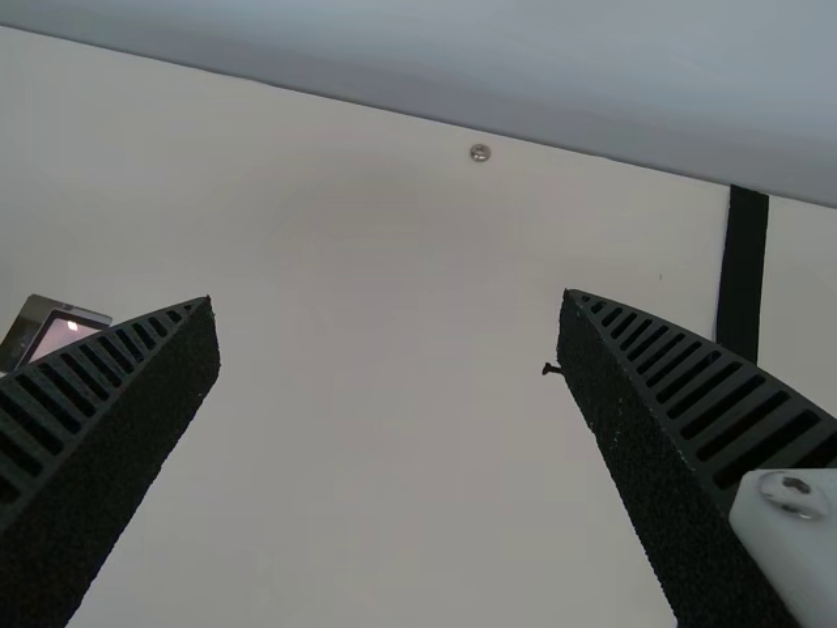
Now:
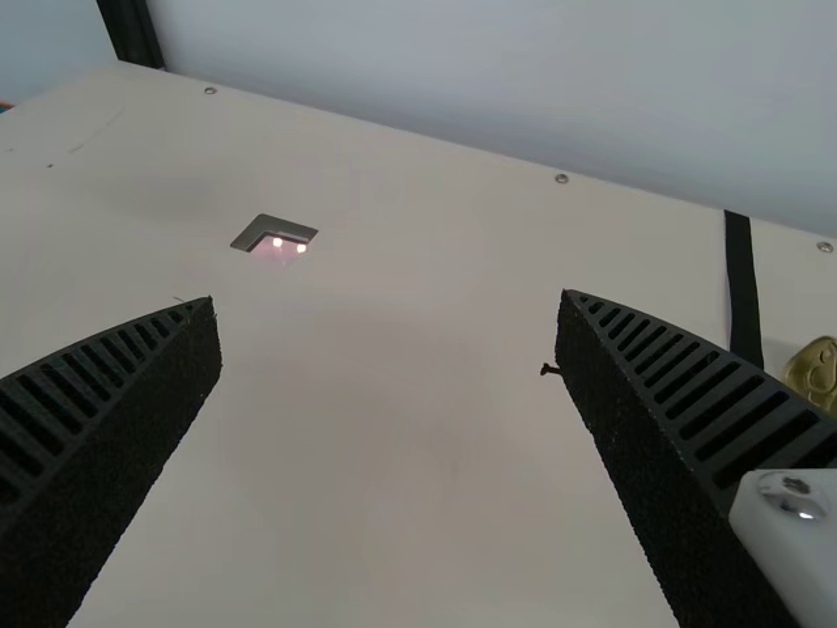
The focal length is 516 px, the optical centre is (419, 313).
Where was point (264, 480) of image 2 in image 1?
out of view
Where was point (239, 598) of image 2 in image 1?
out of view
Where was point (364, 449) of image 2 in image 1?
out of view
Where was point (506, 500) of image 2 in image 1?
out of view
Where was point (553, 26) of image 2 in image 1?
out of view
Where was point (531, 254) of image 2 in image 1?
[430, 327]
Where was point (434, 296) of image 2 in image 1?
[283, 431]
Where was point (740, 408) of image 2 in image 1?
on the gripper
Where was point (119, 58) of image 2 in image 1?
out of view
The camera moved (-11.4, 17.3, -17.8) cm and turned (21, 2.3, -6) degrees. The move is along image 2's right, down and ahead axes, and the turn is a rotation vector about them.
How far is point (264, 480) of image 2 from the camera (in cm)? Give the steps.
Same point in image 1: out of view, so can't triangulate
Depth: about 31.8 cm
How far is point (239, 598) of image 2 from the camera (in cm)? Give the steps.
Same point in image 1: out of view, so can't triangulate
Depth: about 27.4 cm
